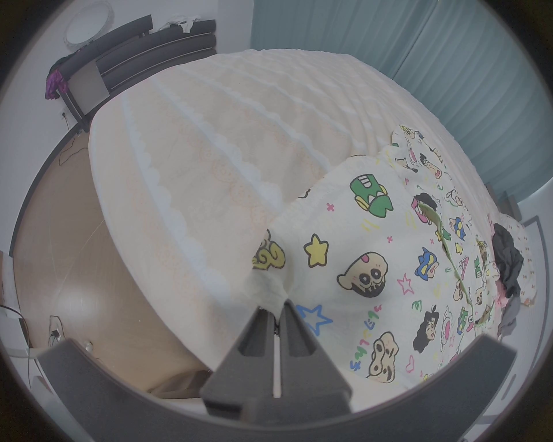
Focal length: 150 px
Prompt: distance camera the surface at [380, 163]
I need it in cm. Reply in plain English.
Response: Close to 14.2 cm.

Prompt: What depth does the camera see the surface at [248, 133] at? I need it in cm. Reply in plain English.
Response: It's about 15.2 cm away.

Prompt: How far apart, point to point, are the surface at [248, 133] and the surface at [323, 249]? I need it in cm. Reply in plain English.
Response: Looks like 14.4 cm.

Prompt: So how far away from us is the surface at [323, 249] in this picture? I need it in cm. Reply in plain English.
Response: About 10.4 cm.

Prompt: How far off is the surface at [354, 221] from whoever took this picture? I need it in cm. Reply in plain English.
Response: The camera is 11.3 cm from the surface at [354, 221].

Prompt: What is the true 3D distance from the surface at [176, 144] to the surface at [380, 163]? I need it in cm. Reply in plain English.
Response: About 22.7 cm.

